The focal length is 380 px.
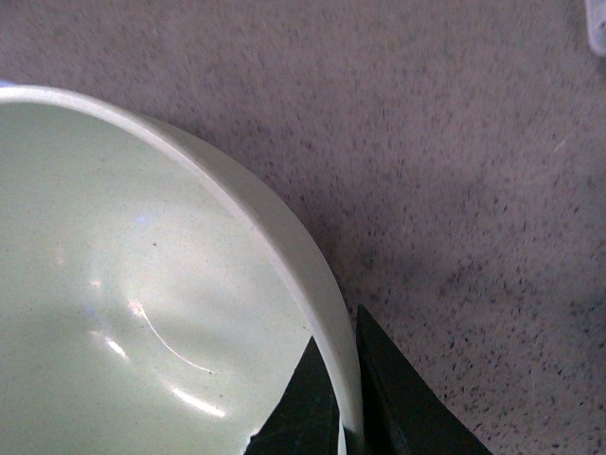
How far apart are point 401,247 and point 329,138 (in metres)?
0.077

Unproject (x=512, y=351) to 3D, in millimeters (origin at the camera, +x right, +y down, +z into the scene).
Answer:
(97, 55, 174)

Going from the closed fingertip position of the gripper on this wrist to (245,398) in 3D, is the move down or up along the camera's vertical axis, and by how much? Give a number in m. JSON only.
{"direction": "down", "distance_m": 0.038}

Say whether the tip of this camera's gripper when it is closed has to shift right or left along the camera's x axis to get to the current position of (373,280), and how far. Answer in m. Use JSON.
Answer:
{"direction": "right", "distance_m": 0.028}

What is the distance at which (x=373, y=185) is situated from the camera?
210 mm

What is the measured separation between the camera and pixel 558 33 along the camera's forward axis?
232 mm

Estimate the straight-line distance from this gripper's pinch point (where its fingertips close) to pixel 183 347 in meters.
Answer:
0.075

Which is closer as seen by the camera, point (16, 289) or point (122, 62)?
point (16, 289)

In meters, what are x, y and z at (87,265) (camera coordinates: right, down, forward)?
(-0.082, 0.013, 0.142)

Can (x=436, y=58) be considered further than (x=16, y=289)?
Yes

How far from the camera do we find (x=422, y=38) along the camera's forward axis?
241mm

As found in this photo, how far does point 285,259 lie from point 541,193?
187 mm

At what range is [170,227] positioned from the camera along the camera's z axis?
132mm

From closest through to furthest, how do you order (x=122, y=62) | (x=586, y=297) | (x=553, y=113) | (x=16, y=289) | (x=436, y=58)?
(x=16, y=289)
(x=586, y=297)
(x=553, y=113)
(x=436, y=58)
(x=122, y=62)

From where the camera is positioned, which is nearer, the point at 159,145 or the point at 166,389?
the point at 159,145

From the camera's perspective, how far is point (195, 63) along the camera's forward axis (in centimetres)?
25.3

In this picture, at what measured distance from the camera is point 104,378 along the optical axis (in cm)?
14.5

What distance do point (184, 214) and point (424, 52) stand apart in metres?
0.193

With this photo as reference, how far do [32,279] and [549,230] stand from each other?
0.232 meters

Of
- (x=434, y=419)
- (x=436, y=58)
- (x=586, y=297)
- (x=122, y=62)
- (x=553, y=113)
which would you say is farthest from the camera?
(x=122, y=62)

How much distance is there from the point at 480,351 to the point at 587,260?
2.83 inches

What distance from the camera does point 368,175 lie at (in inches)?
8.34

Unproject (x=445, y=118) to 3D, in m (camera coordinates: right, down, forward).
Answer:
(0.083, -0.066, 0.220)

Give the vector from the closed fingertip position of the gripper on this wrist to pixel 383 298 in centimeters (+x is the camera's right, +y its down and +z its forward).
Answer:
(3.2, 1.0, 8.7)

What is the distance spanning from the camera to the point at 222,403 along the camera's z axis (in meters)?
0.141

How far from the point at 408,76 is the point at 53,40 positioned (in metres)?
0.256

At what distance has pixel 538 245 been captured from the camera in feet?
0.621
